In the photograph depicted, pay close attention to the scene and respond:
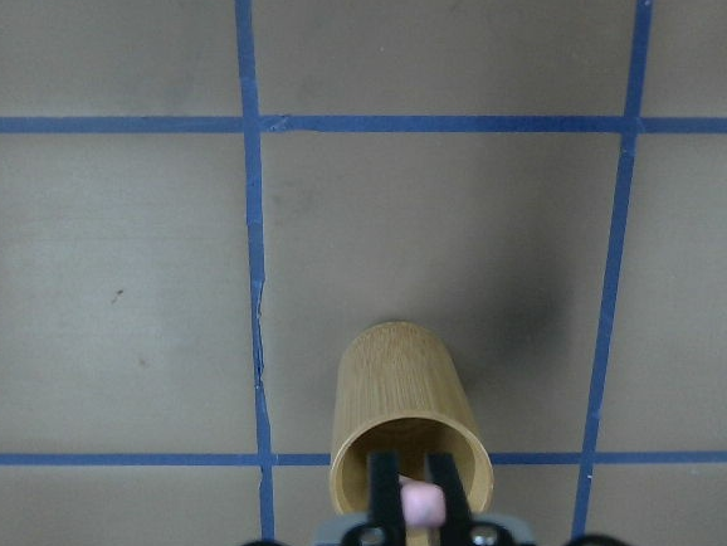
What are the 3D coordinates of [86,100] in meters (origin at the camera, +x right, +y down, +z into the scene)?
(-0.171, -0.107, 0.361)

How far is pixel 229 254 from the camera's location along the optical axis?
0.387 m

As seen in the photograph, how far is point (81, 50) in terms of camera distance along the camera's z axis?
353mm

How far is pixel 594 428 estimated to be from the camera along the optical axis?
1.382 ft

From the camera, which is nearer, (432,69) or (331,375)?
(432,69)

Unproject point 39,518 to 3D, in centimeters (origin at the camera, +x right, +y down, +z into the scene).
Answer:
(-24.8, 18.8, 44.6)

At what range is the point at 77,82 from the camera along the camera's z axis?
1.174 ft

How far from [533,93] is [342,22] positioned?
0.408 ft

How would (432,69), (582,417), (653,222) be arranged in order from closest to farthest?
(432,69), (653,222), (582,417)

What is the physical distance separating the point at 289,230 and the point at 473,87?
0.147 m

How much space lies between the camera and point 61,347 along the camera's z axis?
16.00 inches

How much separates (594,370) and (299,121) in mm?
264

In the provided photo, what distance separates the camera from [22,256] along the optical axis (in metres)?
0.388

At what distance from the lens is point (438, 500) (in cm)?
13.2

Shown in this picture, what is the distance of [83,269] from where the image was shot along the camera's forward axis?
39.1 cm

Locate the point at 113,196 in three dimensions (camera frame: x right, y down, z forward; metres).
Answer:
(-0.161, -0.049, 0.377)

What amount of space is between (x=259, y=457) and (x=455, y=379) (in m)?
0.172

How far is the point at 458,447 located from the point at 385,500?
21.8cm

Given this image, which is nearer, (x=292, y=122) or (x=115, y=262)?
(x=292, y=122)

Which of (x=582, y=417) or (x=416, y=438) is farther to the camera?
(x=582, y=417)

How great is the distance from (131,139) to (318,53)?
129 mm

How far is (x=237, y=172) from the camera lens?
373 mm

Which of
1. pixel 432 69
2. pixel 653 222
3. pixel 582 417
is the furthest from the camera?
pixel 582 417
